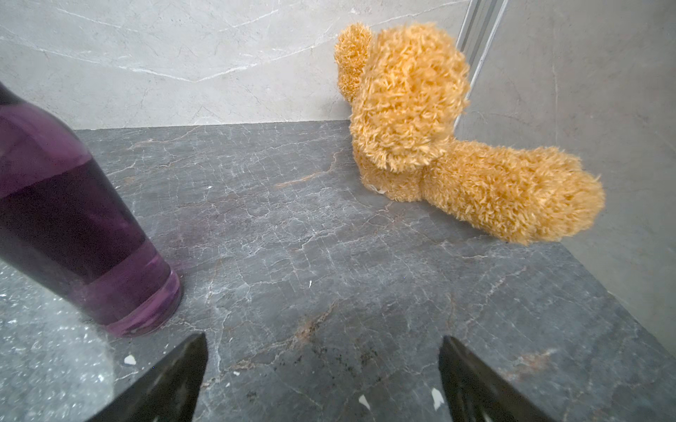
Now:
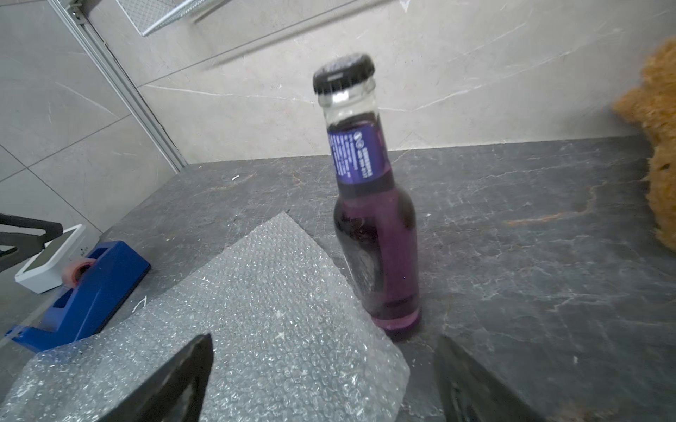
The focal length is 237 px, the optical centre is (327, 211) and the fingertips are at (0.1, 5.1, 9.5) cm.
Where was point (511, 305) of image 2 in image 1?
[271, 254]
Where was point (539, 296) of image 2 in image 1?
[293, 240]
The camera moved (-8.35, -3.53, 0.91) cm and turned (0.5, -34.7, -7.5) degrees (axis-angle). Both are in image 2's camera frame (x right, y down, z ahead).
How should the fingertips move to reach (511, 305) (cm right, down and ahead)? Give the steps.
In image 1: (271, 254)
Lens distortion: small
Without the rotation = (271, 254) rotated by (-0.5, 34.7, 7.5) degrees = (414, 260)
Parallax in x = 414 - 511 = -97 px
Pixels from centre = 414 - 327 = 87 px
Depth = (focal length * move right - pixels from centre * move ahead) / parallax = (237 * (-8.35) - 87 * 0.91) / (-97) = (-1978.95 - 79.17) / (-97) = -2058.12 / (-97) = 21.2 cm
Right of the camera: about 16.6 cm
Down from the camera: about 7.9 cm
Offset = (right, down, depth) - fingertips = (16.6, 7.9, 21.2) - (0.1, 5.1, 9.5) = (16.5, 2.8, 11.7) cm
Would closing now pinch that exact spot? no
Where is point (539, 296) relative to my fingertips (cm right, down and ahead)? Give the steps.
In image 1: (293, 240)
Lens distortion: small
Without the rotation = (293, 240) rotated by (-0.5, 34.7, 7.5) degrees = (441, 250)
Parallax in x = 441 - 539 = -98 px
Pixels from centre = 441 - 327 = 114 px
Depth = (focal length * move right - pixels from centre * move ahead) / parallax = (237 * (-8.35) - 114 * 0.91) / (-98) = (-1978.95 - 103.74) / (-98) = -2082.69 / (-98) = 21.3 cm
Right of the camera: about 19.2 cm
Down from the camera: about 7.1 cm
Offset = (right, down, depth) - fingertips = (19.2, 7.1, 21.3) - (0.1, 5.1, 9.5) = (19.1, 2.0, 11.8) cm
Would closing now pinch that exact spot? no
